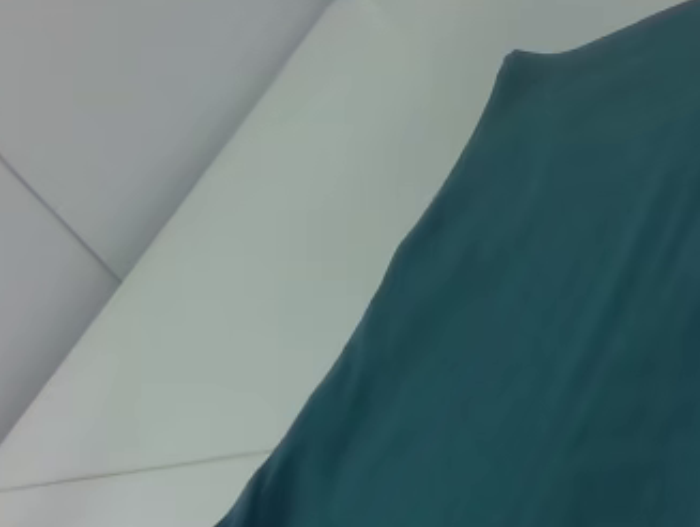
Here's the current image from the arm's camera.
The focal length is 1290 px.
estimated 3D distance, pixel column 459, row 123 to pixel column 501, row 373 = 0.278 metres
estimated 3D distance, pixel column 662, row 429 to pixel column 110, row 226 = 0.644 metres
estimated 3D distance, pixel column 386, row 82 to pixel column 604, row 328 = 0.451 metres
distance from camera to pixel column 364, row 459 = 0.549 metres
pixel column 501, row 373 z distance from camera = 0.533 metres
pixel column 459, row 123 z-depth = 0.779 metres
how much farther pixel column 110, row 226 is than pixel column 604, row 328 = 0.500 metres
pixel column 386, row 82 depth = 0.926 metres
